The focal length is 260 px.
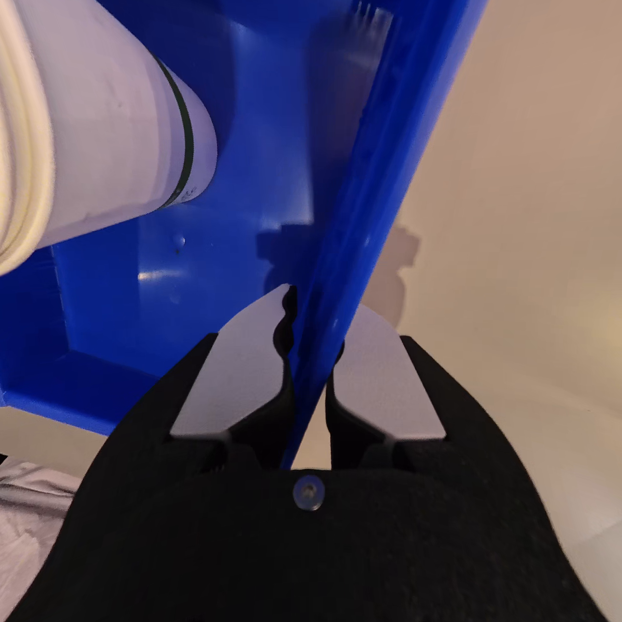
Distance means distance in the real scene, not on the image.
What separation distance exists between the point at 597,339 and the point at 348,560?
8.63 inches

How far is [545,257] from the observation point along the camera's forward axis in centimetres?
15.0

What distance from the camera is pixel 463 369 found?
190 millimetres

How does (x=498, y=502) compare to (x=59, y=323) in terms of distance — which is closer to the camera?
(x=498, y=502)

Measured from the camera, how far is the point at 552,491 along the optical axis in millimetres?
233

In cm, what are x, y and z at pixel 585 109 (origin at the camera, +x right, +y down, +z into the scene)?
(12.7, -9.3, 12.1)

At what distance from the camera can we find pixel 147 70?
0.286ft

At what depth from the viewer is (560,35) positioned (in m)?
0.11

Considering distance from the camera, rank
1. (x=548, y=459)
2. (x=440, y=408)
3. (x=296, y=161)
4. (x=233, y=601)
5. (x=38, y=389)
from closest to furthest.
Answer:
(x=233, y=601) < (x=440, y=408) < (x=296, y=161) < (x=38, y=389) < (x=548, y=459)

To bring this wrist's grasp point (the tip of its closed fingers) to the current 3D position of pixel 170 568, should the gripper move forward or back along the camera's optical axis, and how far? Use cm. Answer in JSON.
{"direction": "back", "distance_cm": 10.3}

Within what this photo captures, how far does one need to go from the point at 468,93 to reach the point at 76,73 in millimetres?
152

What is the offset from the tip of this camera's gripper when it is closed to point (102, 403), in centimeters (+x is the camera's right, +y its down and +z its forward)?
(-16.0, 8.1, 5.9)

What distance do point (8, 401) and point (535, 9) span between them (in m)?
0.37

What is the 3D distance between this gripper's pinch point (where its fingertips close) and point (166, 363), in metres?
0.15

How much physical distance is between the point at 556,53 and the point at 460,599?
192 mm

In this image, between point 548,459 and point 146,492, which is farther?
point 548,459

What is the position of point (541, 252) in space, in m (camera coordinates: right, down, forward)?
(0.132, -0.033, 0.150)

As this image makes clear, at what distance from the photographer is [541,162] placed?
131 mm

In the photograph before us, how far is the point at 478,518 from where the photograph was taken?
0.151 feet

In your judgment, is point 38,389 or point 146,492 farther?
point 38,389

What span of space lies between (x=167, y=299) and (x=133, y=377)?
8.6cm

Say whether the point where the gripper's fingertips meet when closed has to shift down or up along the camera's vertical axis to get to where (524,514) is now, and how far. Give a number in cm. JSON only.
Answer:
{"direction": "down", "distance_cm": 4.9}

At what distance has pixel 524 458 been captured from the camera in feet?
0.72

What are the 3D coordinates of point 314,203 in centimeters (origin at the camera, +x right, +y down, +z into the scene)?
(0.2, -6.1, 14.8)

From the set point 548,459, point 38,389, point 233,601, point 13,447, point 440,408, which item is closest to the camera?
point 233,601

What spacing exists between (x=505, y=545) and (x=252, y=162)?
0.17 metres

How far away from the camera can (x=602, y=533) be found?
9.77 inches
